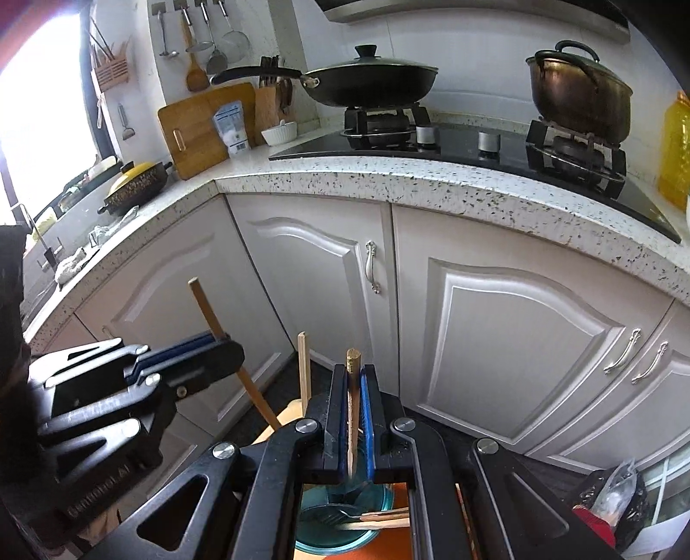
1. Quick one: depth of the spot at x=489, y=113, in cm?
53.4 cm
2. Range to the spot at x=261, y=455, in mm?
69 mm
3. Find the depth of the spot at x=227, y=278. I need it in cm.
66.8 cm
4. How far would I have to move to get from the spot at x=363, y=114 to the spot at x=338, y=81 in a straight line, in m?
0.101 m
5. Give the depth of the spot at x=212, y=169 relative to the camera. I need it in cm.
65.2 cm
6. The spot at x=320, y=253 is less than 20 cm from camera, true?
Nope
